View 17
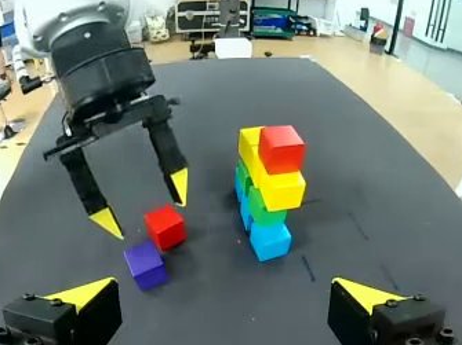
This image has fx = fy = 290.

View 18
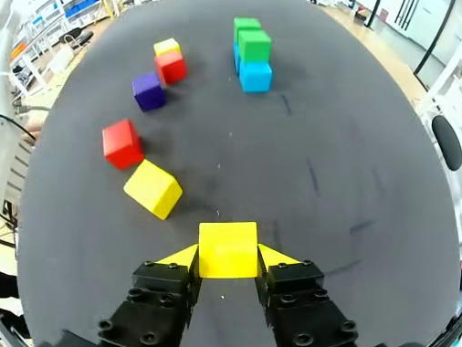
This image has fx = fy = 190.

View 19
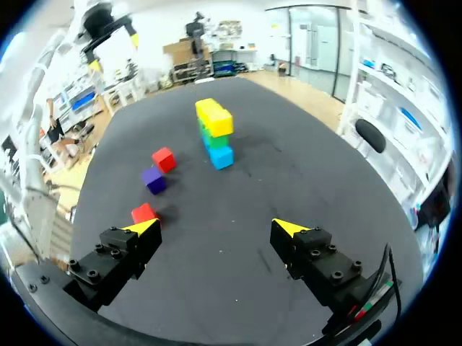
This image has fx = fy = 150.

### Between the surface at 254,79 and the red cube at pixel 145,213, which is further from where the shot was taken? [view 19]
surface at 254,79

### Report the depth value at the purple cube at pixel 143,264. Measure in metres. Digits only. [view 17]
0.238

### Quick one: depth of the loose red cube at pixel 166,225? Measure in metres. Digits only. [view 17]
0.273

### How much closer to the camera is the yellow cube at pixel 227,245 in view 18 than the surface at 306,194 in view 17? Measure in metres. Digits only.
0.260

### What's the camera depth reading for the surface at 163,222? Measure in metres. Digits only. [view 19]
0.203

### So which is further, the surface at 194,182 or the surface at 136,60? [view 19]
surface at 136,60

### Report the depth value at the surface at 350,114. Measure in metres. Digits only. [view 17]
0.523

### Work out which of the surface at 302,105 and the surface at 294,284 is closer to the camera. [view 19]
surface at 294,284

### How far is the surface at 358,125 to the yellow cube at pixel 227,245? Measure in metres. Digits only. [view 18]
0.214

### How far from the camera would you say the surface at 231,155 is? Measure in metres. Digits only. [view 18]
0.177

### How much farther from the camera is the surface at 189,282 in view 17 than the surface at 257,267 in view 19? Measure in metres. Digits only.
0.108

